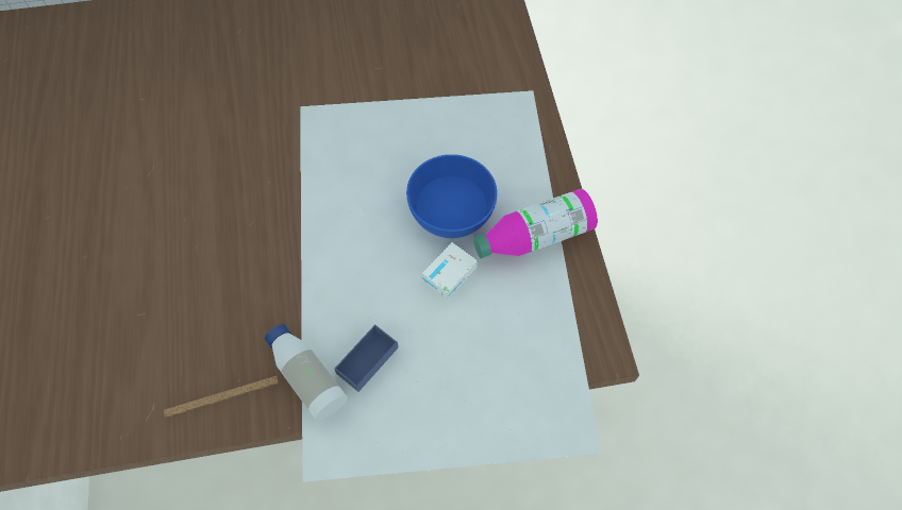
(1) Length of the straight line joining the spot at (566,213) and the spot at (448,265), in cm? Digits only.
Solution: 17
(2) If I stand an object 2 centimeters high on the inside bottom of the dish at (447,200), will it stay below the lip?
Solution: yes
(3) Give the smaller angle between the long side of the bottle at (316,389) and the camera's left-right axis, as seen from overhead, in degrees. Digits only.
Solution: 51
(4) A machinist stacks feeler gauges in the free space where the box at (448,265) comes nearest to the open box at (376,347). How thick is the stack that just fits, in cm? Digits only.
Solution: 9
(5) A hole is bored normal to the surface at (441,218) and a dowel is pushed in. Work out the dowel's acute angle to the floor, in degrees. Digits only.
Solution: 90
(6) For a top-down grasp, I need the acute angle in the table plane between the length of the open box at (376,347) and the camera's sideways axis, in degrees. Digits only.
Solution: 51
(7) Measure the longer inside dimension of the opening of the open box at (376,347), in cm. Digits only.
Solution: 7
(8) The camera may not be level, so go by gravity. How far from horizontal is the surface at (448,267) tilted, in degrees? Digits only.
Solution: 0
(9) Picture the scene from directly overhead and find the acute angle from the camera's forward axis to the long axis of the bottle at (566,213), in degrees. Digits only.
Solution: 66
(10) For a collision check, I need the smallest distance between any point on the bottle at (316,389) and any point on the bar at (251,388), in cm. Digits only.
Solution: 1
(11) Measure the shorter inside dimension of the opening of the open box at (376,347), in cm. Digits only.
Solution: 3
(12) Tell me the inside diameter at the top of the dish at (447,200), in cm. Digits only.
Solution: 12
